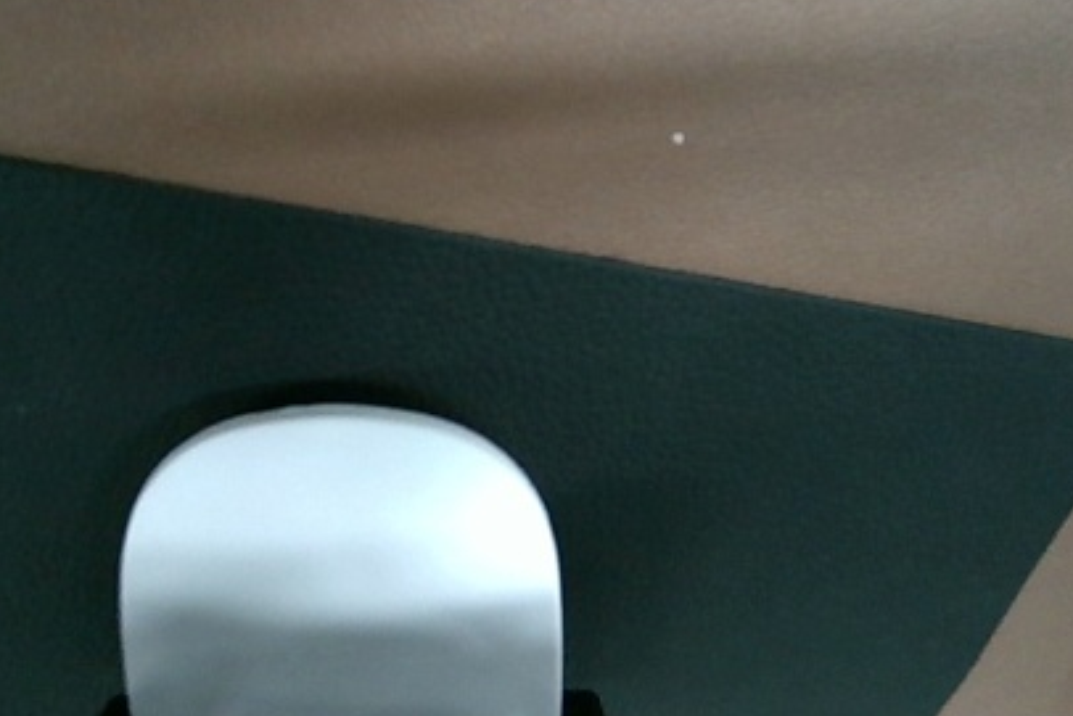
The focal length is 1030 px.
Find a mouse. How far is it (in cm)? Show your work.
Position in the image: (344, 635)
Edges: (125, 680), (561, 680)
Size in pixels = 561 - 125 = 436 px
Real size ≈ 5.9 cm
Depth = focal length · real size / size in pixels = 1030 · 5.9 / 436 = 13.9 cm
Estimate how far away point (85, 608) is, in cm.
15.0
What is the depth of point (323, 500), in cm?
13.0
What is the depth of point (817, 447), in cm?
15.0
